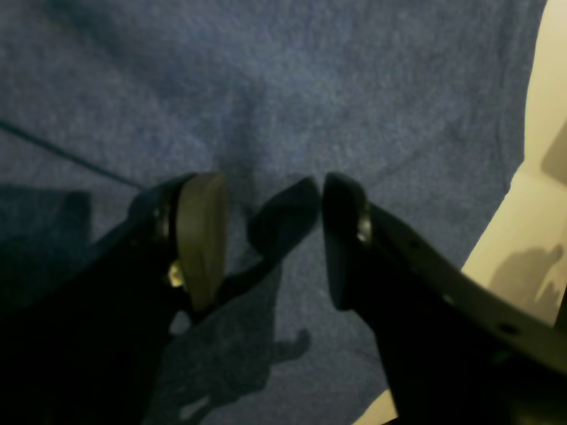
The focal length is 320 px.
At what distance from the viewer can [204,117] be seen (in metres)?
0.105

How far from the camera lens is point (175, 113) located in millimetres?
106

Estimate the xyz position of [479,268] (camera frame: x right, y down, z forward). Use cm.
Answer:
(13.6, 3.9, 22.0)

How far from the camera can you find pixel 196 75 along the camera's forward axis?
0.346 feet

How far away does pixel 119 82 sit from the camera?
97 mm

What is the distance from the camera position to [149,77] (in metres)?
0.100

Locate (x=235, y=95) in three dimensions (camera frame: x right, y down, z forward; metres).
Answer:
(-0.015, -0.038, 0.105)

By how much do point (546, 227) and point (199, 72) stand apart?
313 millimetres

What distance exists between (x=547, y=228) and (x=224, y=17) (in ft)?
1.035

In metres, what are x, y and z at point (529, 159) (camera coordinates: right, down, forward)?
(0.172, -0.037, 0.221)

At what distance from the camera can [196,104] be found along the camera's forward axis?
0.109 meters

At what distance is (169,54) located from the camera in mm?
100

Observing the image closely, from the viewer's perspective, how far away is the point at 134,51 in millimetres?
96

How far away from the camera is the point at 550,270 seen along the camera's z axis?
1.023 ft
